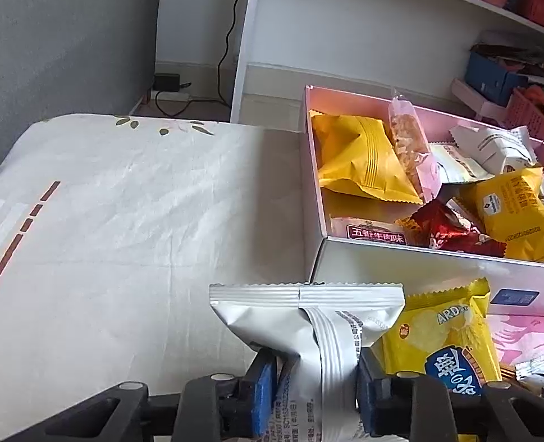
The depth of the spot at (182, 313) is 20.1 centimetres.
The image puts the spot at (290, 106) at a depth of 114.6 centimetres.
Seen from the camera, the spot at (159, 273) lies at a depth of 21.9 centimetres.
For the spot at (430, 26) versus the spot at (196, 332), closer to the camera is the spot at (196, 332).
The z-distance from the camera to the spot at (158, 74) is 104.9 centimetres.
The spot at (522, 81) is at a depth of 89.0 centimetres.
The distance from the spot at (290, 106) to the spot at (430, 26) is 46.8 centimetres.
